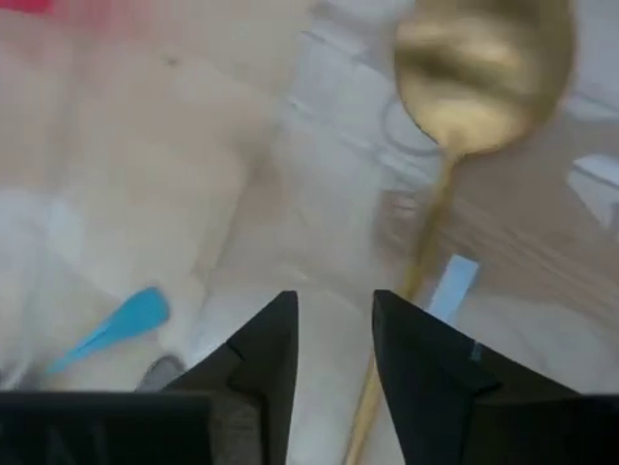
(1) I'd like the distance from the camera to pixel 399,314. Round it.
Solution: 9 centimeters
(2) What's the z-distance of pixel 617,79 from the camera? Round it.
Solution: 12 centimeters
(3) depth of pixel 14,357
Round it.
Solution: 28 centimeters
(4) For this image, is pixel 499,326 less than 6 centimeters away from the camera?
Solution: no
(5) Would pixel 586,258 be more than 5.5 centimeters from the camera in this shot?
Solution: yes
